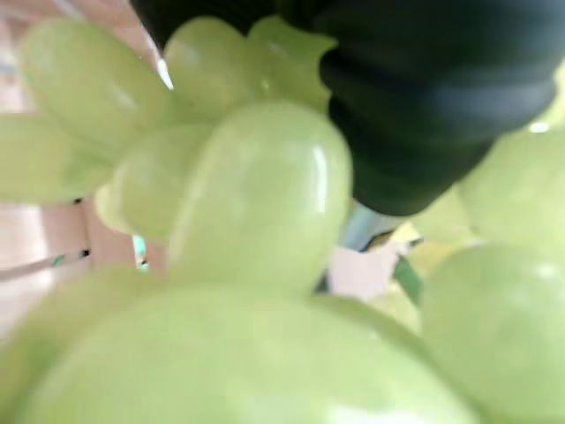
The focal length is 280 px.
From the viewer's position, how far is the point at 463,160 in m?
0.058

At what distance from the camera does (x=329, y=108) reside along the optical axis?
0.222 ft

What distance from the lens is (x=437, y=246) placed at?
2.99 inches

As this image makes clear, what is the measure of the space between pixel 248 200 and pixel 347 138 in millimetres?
32

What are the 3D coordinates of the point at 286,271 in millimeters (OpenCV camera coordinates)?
(0, 7, 46)

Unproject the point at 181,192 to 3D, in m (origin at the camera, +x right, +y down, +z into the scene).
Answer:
(-0.023, -0.008, 0.061)

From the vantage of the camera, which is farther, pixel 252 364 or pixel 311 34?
pixel 311 34

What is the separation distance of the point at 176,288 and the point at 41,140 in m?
0.050

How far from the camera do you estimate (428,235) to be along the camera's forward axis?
7.8 centimetres

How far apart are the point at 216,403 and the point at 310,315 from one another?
0.061 feet

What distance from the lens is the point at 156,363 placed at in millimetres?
42

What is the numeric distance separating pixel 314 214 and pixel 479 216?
0.045 meters

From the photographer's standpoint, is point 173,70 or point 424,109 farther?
point 173,70

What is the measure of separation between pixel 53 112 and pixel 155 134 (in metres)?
0.020

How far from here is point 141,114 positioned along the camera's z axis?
0.061 metres

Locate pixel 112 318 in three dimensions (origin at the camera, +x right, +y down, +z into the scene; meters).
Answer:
(-0.029, 0.015, 0.046)

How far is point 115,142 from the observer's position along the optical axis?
2.45 inches

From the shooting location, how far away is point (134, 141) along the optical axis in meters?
0.063

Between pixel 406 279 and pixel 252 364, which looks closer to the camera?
pixel 252 364

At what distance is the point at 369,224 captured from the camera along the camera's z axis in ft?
0.317

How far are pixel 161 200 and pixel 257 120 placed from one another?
30 millimetres
